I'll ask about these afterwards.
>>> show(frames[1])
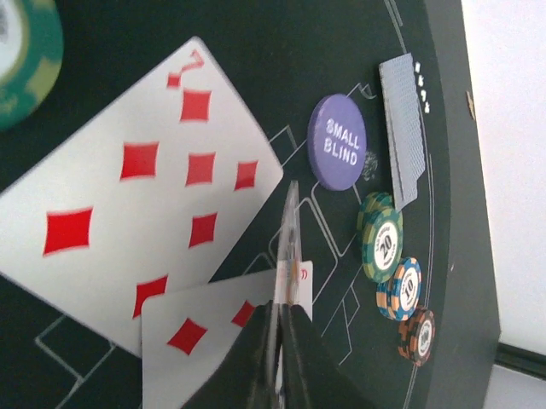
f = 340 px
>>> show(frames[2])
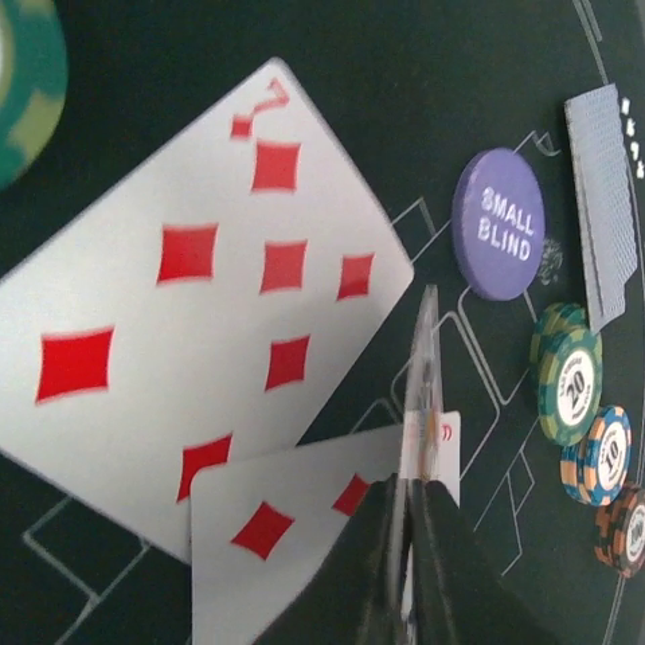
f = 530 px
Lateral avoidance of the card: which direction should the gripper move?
right
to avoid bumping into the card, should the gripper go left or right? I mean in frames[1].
right
